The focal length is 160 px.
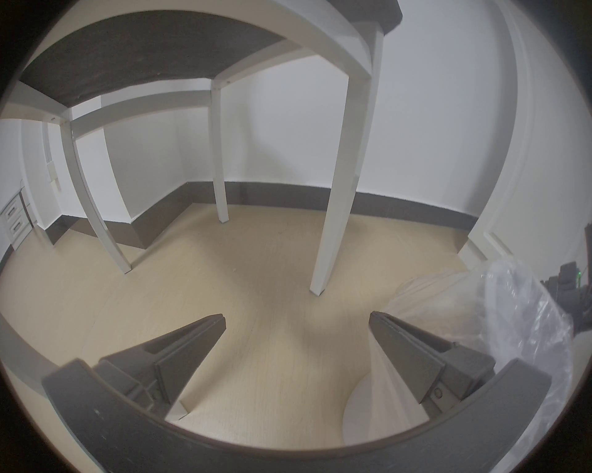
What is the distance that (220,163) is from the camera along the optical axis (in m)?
0.38

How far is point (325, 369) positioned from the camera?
0.20 meters

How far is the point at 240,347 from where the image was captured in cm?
21.7

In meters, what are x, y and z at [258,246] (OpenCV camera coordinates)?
(-0.099, 0.026, 0.408)

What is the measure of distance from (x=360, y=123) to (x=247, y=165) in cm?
43.8

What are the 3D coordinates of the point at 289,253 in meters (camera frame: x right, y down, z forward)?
(-0.017, 0.044, 0.399)

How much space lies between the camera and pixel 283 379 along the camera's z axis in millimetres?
185

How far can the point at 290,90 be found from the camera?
13.60 inches

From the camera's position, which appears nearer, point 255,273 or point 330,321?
point 330,321

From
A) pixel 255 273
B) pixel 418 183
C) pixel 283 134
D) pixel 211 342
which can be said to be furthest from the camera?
pixel 418 183

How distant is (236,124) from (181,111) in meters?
0.21

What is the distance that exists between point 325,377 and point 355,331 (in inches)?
3.86

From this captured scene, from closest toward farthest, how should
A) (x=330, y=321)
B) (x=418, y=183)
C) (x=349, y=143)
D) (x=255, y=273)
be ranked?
(x=349, y=143)
(x=330, y=321)
(x=255, y=273)
(x=418, y=183)

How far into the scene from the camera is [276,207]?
1.884 feet

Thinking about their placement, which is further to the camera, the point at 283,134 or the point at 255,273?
the point at 283,134

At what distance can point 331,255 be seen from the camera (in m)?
0.24

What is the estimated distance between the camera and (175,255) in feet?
1.16

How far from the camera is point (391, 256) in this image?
1.369 ft

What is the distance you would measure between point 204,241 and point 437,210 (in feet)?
2.96

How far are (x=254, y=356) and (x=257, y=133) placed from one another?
0.55 m

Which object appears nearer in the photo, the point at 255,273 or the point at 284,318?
the point at 284,318

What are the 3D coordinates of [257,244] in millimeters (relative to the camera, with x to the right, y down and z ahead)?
(-102, 20, 416)

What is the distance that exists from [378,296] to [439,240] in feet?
1.52
